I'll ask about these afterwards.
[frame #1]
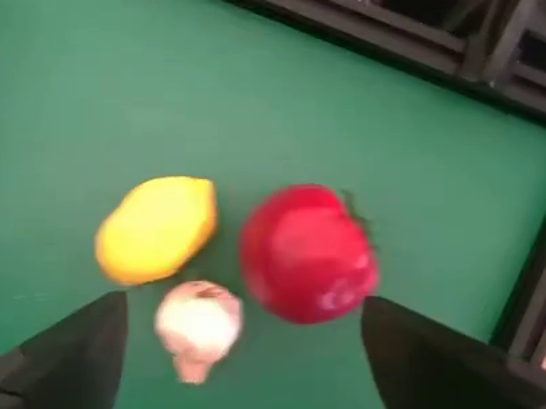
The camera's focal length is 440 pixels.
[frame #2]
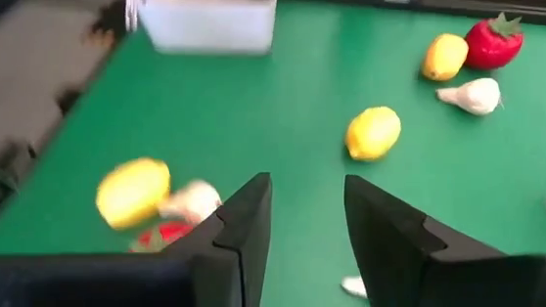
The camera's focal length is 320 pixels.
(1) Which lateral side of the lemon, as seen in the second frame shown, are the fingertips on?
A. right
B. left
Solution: B
